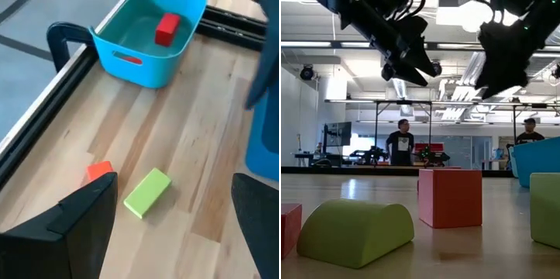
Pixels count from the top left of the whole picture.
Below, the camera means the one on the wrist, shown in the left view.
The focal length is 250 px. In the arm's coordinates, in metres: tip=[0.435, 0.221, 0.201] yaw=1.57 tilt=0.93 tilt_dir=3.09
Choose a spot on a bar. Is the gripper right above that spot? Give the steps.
Bar: pixel (145, 191)
Going straight down, the gripper lands at: (155, 259)
Gap right in the image ≈ -0.012 m
Gap up in the image ≈ 0.075 m
Image right, in the arm's axes = (cos(yaw), sin(yaw)) = (cos(1.57), sin(1.57)) = (0.001, 1.000)
Image up, in the arm's axes = (-sin(yaw), cos(yaw)) = (-1.000, 0.001)
Move = gap right * image right + gap up * image up = -0.012 * (0.001, 1.000) + 0.075 * (-1.000, 0.001) = (-0.075, -0.012) m
Goal = tip + move = (0.435, 0.221) + (-0.075, -0.012) = (0.360, 0.209) m
Distance to move = sqrt((-0.075)^2 + (-0.012)^2) = 0.076 m
Lined up (within 0.02 m)? 0.076 >= 0.02, so no
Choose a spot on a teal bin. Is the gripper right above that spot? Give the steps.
Teal bin: pixel (110, 51)
Going straight down, the gripper lands at: (155, 259)
Gap right in the image ≈ -0.069 m
Gap up in the image ≈ 0.265 m
Image right, in the arm's axes = (cos(yaw), sin(yaw)) = (cos(1.57), sin(1.57)) = (0.001, 1.000)
Image up, in the arm's axes = (-sin(yaw), cos(yaw)) = (-1.000, 0.001)
Move = gap right * image right + gap up * image up = -0.069 * (0.001, 1.000) + 0.265 * (-1.000, 0.001) = (-0.265, -0.069) m
Goal = tip + move = (0.435, 0.221) + (-0.265, -0.069) = (0.170, 0.152) m
Distance to move = sqrt((-0.265)^2 + (-0.069)^2) = 0.274 m
Lined up (within 0.02 m)? 0.274 >= 0.02, so no
